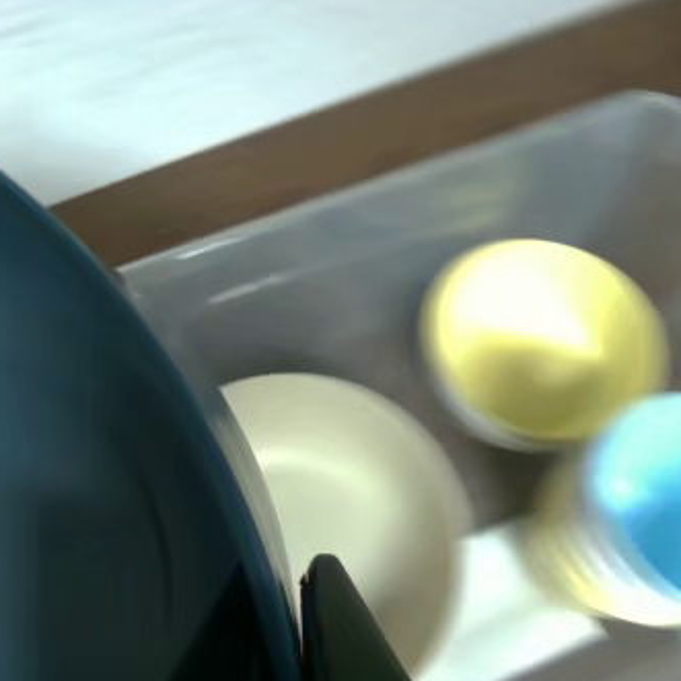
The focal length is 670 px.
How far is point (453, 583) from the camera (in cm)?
32.5
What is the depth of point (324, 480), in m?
0.373
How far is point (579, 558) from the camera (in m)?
0.273
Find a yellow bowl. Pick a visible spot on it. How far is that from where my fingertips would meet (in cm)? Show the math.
Where the fingertips would meet: pixel (265, 589), depth ≈ 9.5 cm
Yellow bowl: pixel (542, 328), depth ≈ 40.8 cm
Ahead = object depth - fingertip depth = 40.8 - 9.5 = 31.3 cm
Right of the fingertips ≈ 16.6 cm
Down from the fingertips ≈ -4.9 cm
Straight-line distance = sqrt(ahead^2 + right^2 + down^2) = sqrt(31.3^2 + 16.6^2 + (-4.9)^2) = 35.8 cm
